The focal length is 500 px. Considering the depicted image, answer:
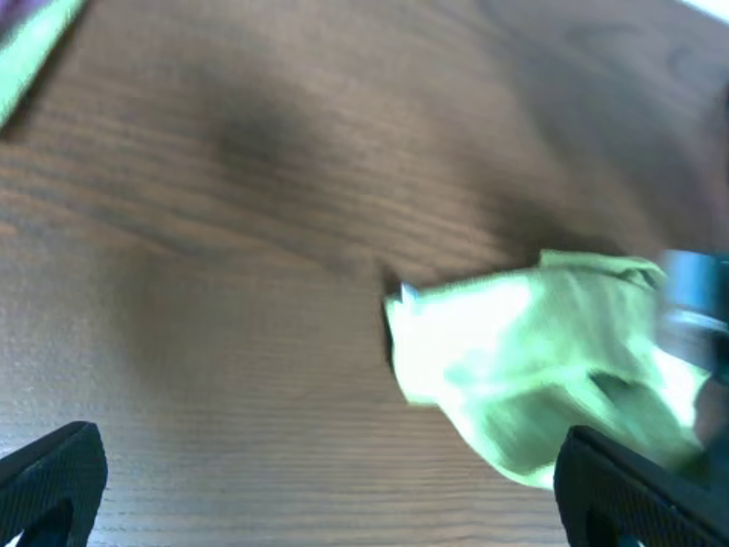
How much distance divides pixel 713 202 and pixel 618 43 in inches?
7.09

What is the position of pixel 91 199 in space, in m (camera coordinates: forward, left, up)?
(0.243, 0.141, 0.038)

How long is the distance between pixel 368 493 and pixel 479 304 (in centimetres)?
13.9

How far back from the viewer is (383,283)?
31.4 centimetres

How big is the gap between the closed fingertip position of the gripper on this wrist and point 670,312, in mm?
144

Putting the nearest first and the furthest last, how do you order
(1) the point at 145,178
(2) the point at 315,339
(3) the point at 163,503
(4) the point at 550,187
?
(3) the point at 163,503
(1) the point at 145,178
(2) the point at 315,339
(4) the point at 550,187

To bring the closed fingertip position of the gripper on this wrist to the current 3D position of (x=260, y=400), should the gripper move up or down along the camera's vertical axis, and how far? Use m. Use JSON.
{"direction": "down", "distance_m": 0.035}

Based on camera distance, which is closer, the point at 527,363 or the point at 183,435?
the point at 183,435

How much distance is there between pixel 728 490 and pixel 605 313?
0.163 metres

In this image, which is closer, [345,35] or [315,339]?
[315,339]

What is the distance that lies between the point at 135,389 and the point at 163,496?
0.053 m

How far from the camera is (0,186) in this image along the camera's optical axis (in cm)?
22.5

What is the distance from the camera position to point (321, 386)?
11.09 inches

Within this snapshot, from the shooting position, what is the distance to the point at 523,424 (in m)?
0.322

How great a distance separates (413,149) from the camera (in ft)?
1.138

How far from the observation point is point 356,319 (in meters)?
0.300

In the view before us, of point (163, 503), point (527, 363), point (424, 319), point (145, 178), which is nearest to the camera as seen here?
point (163, 503)

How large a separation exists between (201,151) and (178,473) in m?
0.174

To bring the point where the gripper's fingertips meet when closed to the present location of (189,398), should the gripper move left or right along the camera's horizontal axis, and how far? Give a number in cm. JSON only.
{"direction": "left", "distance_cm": 8.2}

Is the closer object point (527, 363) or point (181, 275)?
point (181, 275)

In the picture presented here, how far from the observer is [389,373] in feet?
0.995

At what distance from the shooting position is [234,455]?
0.252m

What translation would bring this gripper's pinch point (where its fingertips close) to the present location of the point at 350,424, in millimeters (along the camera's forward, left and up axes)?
(190, 0, -53)

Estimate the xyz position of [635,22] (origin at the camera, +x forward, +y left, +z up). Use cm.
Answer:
(50.9, -26.9, 25.0)

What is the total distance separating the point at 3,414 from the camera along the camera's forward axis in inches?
8.21

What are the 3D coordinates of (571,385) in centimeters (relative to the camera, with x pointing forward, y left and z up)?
(34.4, -13.9, -7.6)

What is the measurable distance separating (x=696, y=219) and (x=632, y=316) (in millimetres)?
195
